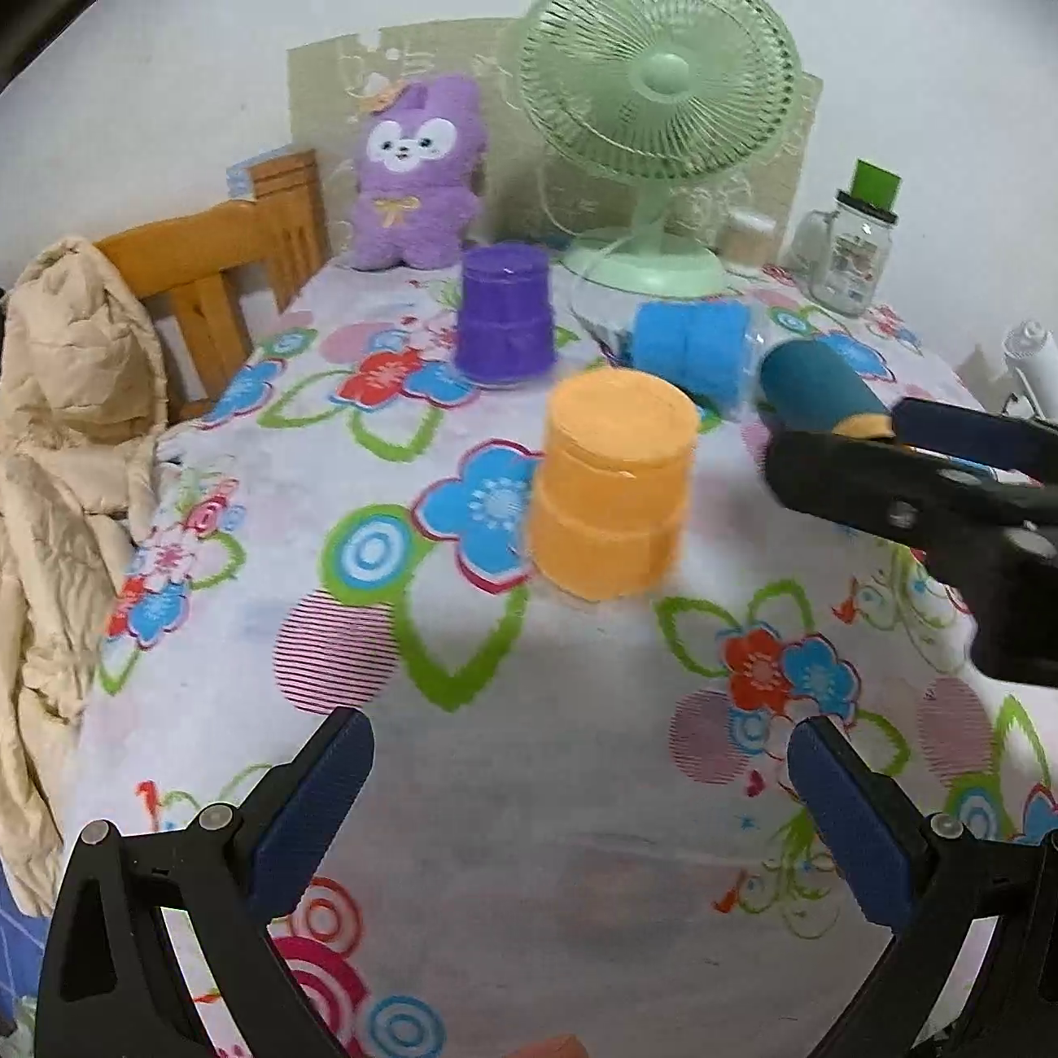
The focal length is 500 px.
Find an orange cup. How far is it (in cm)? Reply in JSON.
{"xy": [613, 481], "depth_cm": 15.9}
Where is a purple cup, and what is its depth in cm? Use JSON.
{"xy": [504, 314], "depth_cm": 25.9}
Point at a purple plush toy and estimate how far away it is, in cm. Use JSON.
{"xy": [417, 176], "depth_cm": 34.4}
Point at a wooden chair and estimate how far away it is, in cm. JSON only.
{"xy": [209, 242], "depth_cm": 36.9}
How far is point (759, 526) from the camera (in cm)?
24.6
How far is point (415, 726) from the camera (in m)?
0.175
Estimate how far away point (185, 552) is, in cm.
20.7
